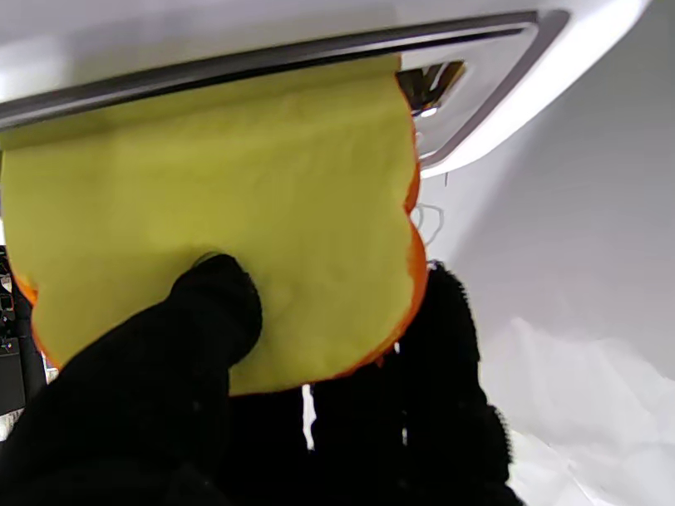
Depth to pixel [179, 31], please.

That's 8.0 cm.

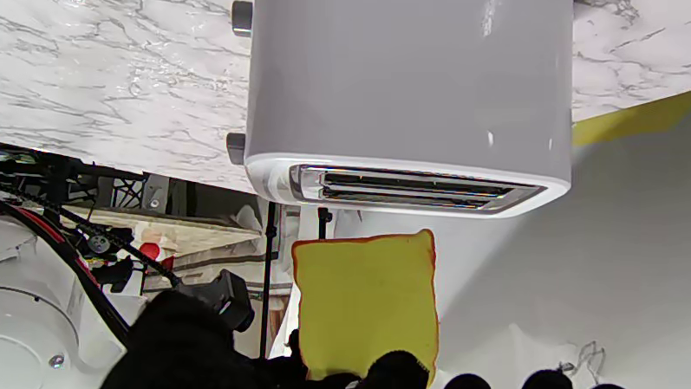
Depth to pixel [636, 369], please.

That's 61.0 cm.

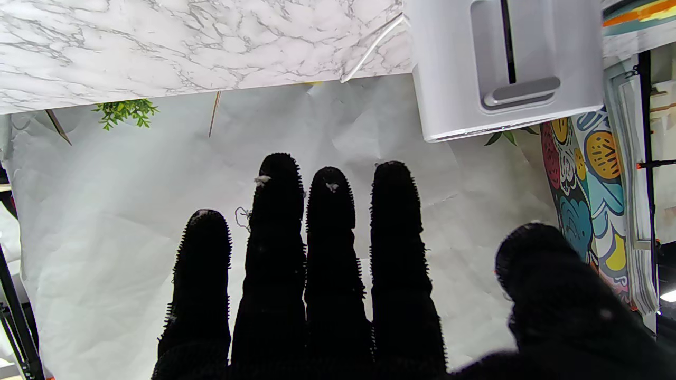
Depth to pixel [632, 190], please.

That's 106.8 cm.

